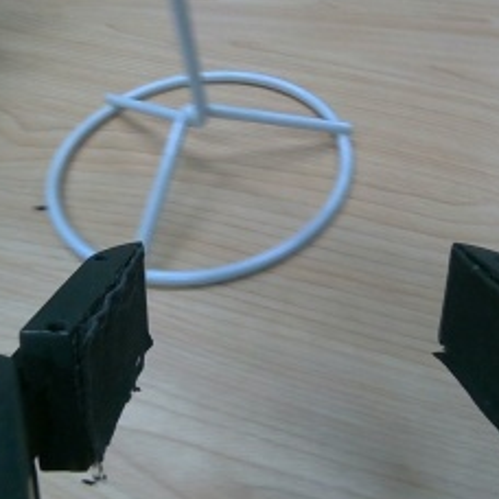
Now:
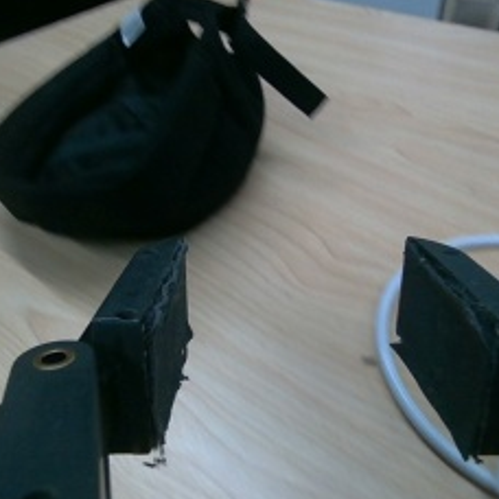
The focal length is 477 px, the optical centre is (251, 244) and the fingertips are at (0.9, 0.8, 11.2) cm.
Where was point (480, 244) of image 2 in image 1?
[166, 86]
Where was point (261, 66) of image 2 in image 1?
out of view
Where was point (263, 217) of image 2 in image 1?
out of view
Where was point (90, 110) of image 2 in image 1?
out of view
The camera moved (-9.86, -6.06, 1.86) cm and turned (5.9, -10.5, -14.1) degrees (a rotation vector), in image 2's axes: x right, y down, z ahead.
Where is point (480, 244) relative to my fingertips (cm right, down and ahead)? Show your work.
Same point in image 1: (166, 86)
Lens distortion: small
Corrected for the turn = (166, 86) rotated by (-5.9, 10.5, 14.1) degrees = (288, 135)
Parallax in x = 288 − 480 = -192 px
Pixels from centre = 288 − 251 = 37 px
Depth = (focal length × move right − pixels from centre × move ahead) / parallax = (477 × (-9.86) − 37 × 1.86) / (-192) = (-4703.22 − 68.82) / (-192) = -4772.04 / (-192) = 24.9 cm
Right of the camera = (x − centre x) × depth / focal length = (480 − 251) × 24.9 / 477 = 12.0 cm
Down from the camera = (y − centre y) × depth / focal length = (244 − 244) × 24.9 / 477 = 0.0 cm
From the fingertips = (right, down, depth) − fingertips = (12.0, 0.0, 24.9) − (0.9, 0.8, 11.2) = (11.1, -0.8, 13.7) cm
Between the fingers? no
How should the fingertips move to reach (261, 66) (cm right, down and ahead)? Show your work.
Same point in image 1: out of view, so can't triangulate
Depth by eye ≈ 28.4 cm
Right of the camera = (x − centre x) × depth / focal length = (261 − 251) × 28.4 / 477 = 0.6 cm
Down from the camera = (y − centre y) × depth / focal length = (66 − 244) × 28.4 / 477 = -10.6 cm
From the fingertips = (right, down, depth) − fingertips = (0.6, -10.6, 28.4) − (0.9, 0.8, 11.2) = (-0.3, -11.4, 17.2) cm
Between the fingers? no
